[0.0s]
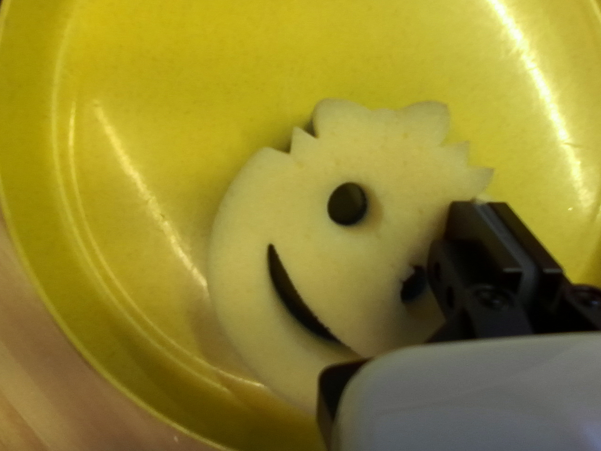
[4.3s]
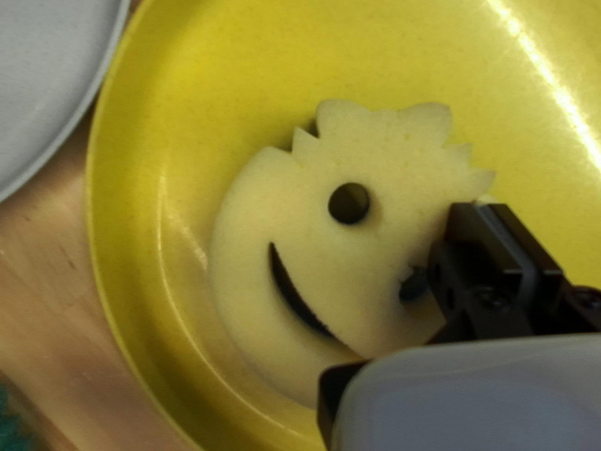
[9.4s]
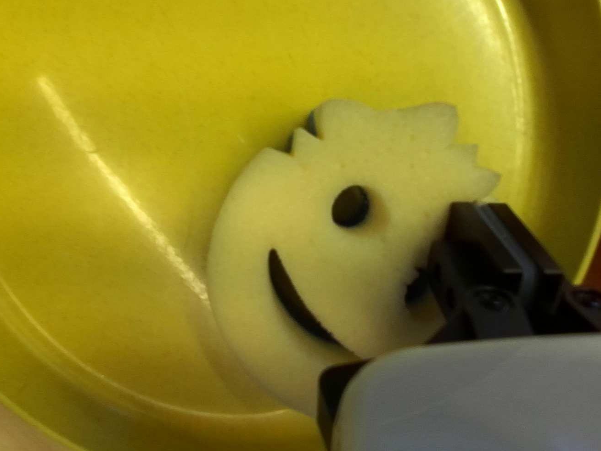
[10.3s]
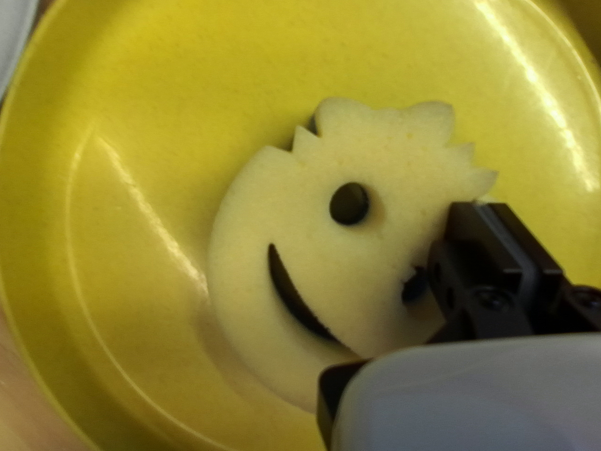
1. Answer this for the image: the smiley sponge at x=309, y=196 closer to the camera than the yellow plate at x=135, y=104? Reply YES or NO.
YES.
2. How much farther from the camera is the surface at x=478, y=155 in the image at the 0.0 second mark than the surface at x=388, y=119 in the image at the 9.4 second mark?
3.7 cm.
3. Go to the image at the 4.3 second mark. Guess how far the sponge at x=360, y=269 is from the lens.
15.8 cm.
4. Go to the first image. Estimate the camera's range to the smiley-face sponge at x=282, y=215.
15.8 cm.
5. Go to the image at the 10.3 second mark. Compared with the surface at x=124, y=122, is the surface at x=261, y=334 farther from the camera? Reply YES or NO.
NO.
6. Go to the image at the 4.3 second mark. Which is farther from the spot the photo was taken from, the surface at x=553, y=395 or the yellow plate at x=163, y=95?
The yellow plate at x=163, y=95.
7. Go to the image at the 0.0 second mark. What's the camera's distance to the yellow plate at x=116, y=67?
18.7 cm.
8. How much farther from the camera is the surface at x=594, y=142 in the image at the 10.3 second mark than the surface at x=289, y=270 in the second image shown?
3.2 cm.
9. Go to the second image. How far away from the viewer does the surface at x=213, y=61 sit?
18.6 cm.
